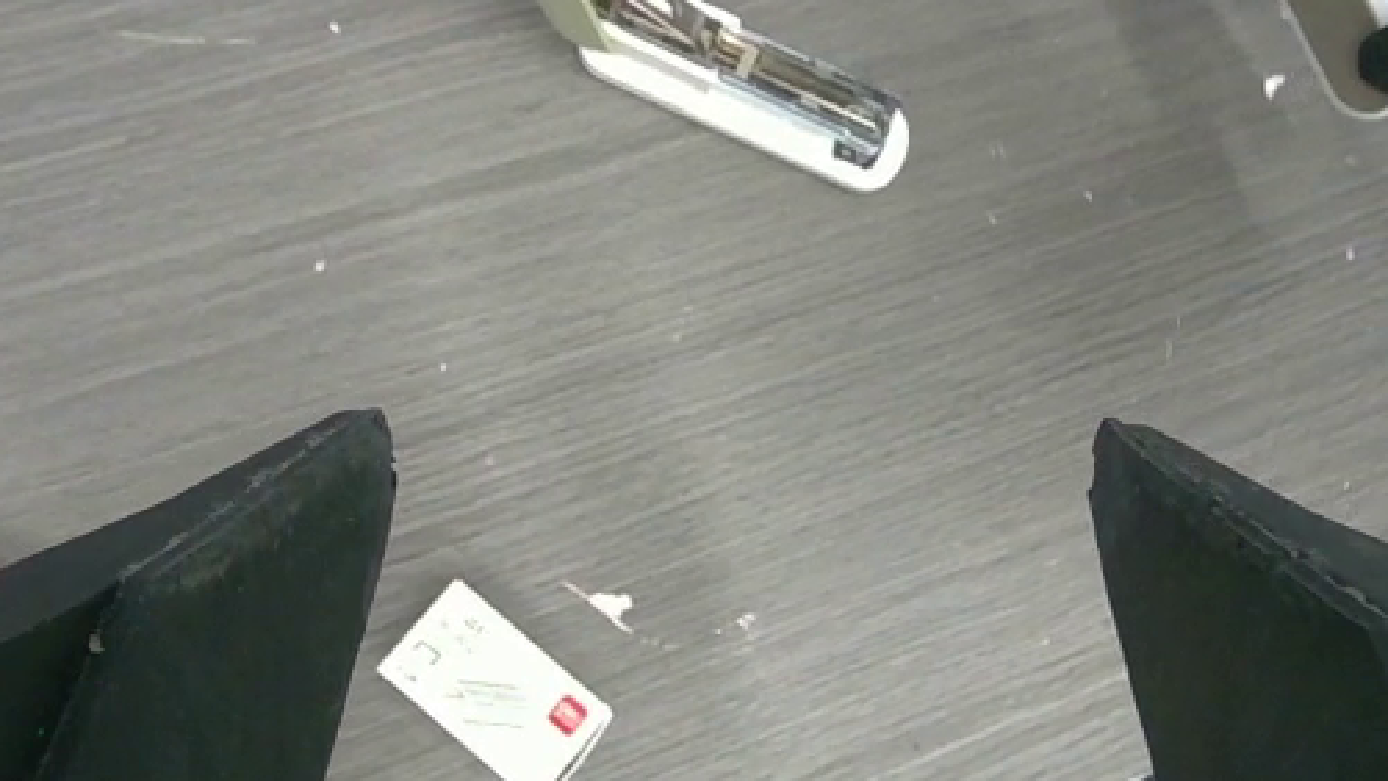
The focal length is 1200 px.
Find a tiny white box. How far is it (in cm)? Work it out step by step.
Position in the image: (494, 690)
Endpoints: (418, 624), (577, 762)
Span in pixels = sqrt((577 - 418)^2 + (762 - 624)^2) = 211 px
Actual span: about 5.5 cm
Depth = focal length * actual span / span in pixels = 1200 * 5.5 / 211 = 31.3 cm
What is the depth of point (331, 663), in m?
0.127
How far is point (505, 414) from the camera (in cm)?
34.3
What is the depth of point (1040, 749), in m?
0.350
